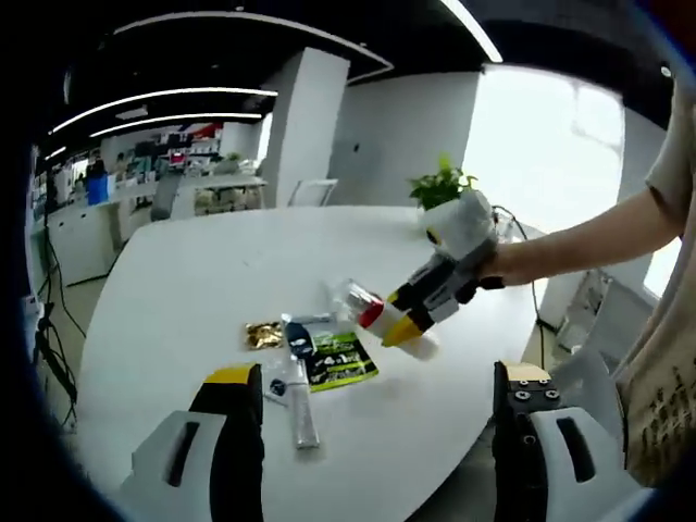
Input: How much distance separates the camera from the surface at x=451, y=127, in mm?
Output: approximately 2129 millimeters
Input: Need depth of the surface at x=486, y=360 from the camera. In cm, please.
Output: approximately 36.1 centimeters
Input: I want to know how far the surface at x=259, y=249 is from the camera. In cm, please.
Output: approximately 61.8 centimeters
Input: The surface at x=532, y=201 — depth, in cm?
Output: approximately 178.4 centimeters
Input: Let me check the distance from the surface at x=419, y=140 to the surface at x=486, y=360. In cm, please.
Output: approximately 268.5 centimeters
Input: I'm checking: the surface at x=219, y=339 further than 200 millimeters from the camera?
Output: yes
